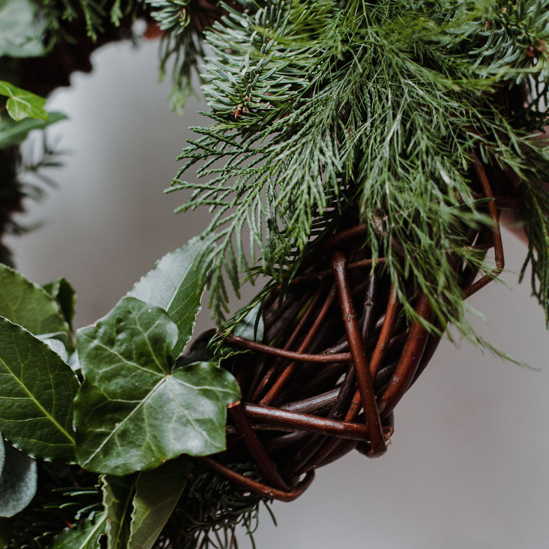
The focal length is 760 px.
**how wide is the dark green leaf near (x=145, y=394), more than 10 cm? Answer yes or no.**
no

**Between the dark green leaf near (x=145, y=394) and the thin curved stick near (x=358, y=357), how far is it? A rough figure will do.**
I'd say 8 cm.

